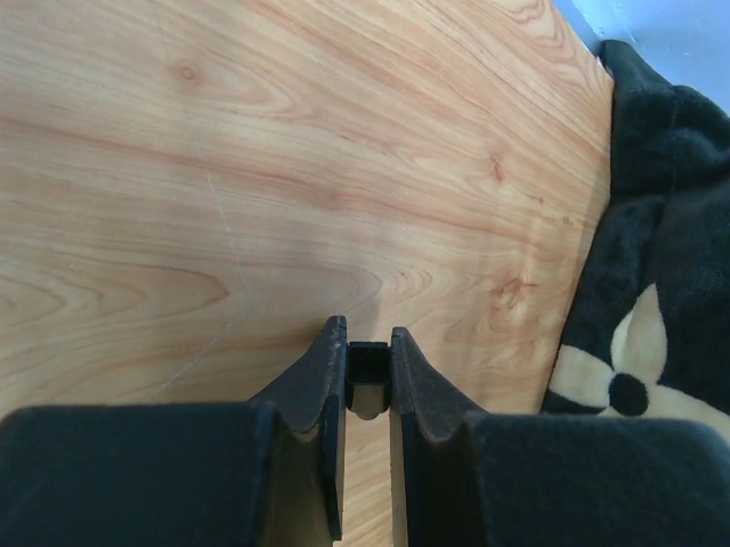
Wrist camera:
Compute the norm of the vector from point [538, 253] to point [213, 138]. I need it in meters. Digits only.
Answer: 0.210
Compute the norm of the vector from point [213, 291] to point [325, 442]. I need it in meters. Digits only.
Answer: 0.055
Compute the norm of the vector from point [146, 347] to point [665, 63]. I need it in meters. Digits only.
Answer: 0.381
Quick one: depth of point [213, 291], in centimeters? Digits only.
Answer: 11.7
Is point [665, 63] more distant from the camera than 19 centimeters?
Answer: yes
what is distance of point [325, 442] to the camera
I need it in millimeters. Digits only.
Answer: 83
